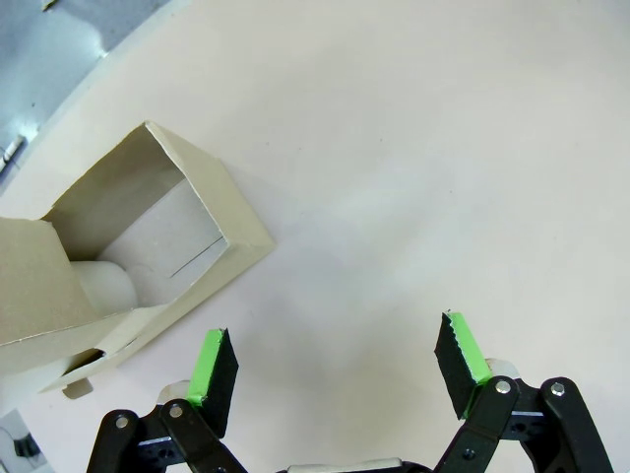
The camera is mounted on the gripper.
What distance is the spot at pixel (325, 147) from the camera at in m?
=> 0.245
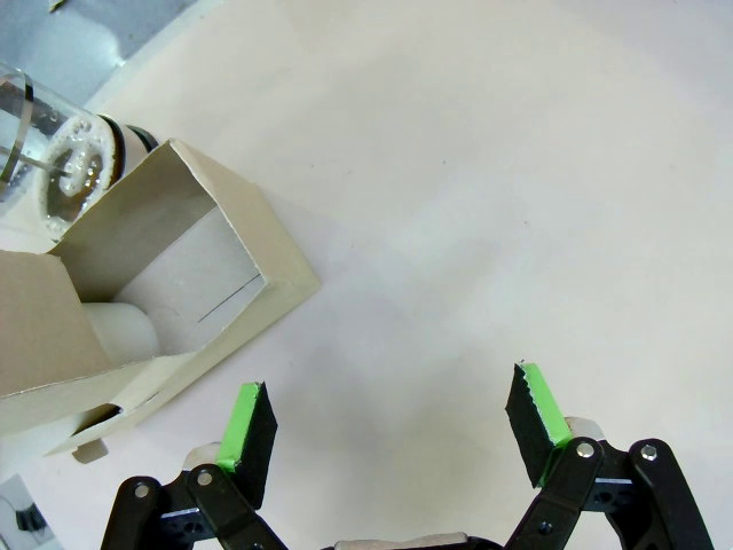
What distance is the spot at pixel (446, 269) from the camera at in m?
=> 0.236
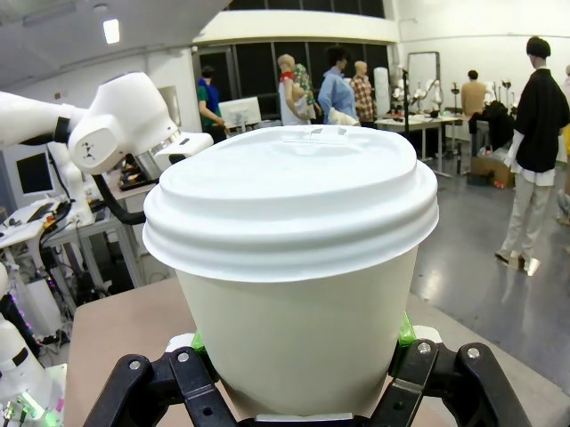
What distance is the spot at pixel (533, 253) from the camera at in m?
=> 2.243
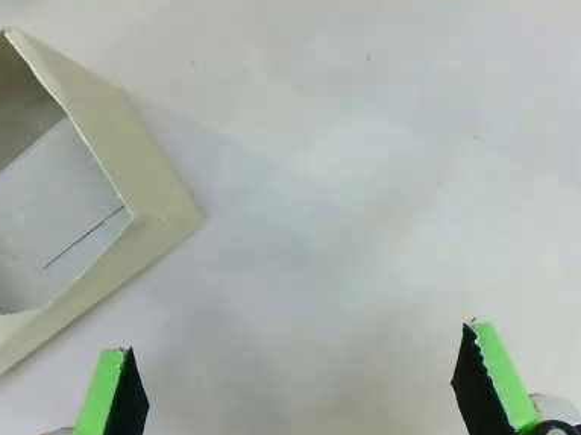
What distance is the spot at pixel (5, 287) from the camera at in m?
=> 0.255
